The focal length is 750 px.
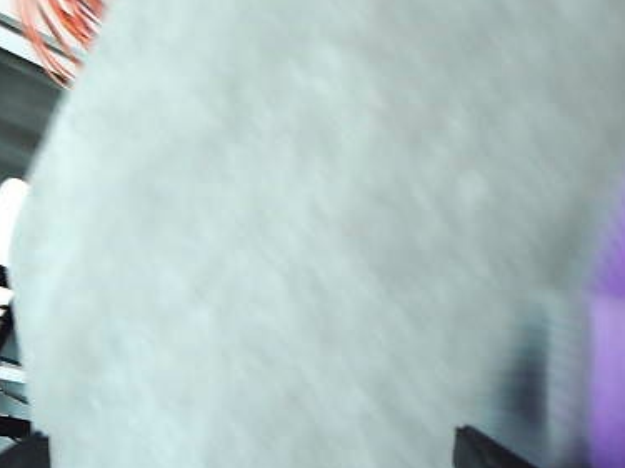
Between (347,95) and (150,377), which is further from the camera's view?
(150,377)

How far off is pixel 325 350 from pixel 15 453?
17.4 cm

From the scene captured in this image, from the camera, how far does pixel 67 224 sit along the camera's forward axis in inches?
21.54

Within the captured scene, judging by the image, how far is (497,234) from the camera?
23.2cm

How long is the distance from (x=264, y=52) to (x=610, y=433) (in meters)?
0.272

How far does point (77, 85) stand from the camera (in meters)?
0.639

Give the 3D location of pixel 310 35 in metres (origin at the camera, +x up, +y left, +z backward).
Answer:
(0.092, 0.001, -0.357)

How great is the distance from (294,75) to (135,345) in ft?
0.538

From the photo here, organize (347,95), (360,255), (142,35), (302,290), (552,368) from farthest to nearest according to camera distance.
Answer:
(142,35), (347,95), (302,290), (360,255), (552,368)

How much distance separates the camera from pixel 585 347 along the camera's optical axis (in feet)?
0.603

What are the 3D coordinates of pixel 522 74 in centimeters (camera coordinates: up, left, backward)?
(5.0, -6.5, -24.7)

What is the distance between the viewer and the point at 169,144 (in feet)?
1.466

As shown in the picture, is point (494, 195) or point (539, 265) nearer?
point (539, 265)

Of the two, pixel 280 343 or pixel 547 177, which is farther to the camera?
pixel 280 343

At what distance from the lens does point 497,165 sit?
0.242m

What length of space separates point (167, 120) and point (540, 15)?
26.5cm

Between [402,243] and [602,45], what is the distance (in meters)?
0.085

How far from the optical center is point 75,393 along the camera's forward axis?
0.439 metres

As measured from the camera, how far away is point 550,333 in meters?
0.203

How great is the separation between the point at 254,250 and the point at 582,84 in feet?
0.516

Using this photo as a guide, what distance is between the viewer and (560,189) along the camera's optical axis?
0.221 metres

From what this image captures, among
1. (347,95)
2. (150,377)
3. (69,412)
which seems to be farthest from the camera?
(69,412)

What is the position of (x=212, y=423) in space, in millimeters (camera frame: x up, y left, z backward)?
(-81, 42, -316)
